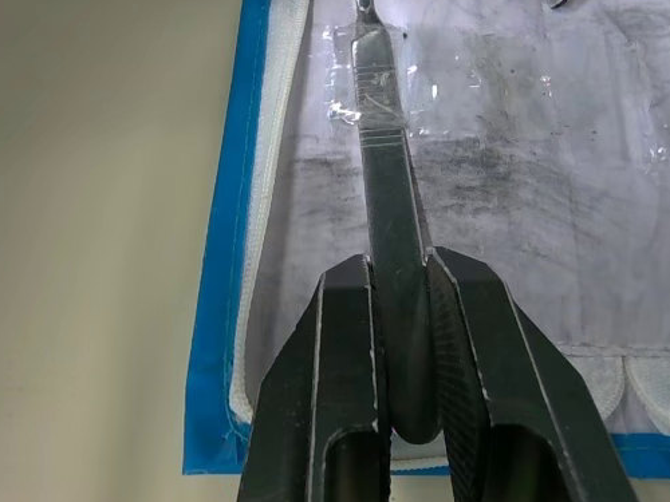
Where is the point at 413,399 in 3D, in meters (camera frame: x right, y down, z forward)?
(0.013, 0.025, 0.089)

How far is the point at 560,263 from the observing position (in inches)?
4.56

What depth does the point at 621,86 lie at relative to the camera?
12.8 cm

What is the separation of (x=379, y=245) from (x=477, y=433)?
2.17 inches

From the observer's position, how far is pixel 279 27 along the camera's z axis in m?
0.126

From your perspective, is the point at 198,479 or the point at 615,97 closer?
the point at 198,479

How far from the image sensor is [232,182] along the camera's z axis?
4.58 inches

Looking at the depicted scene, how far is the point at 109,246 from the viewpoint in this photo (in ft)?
0.368

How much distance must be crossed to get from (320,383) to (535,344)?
0.029 meters

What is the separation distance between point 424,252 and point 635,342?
51 millimetres

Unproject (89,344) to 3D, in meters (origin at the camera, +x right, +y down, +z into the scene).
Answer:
(-0.049, 0.019, 0.107)

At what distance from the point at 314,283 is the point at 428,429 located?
0.122 feet

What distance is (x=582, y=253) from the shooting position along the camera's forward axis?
11.7 centimetres

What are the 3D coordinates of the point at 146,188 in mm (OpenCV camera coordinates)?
(-42, -14, 116)

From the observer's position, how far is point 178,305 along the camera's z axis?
110mm

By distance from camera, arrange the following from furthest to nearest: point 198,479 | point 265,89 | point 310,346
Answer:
1. point 265,89
2. point 198,479
3. point 310,346

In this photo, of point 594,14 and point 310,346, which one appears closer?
point 310,346

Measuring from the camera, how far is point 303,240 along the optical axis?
11.0cm

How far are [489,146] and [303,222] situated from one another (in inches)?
1.89

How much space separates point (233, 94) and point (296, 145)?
22 millimetres

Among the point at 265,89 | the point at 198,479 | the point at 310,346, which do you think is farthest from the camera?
the point at 265,89

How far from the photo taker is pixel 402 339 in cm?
9.7

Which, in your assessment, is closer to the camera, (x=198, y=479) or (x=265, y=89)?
(x=198, y=479)
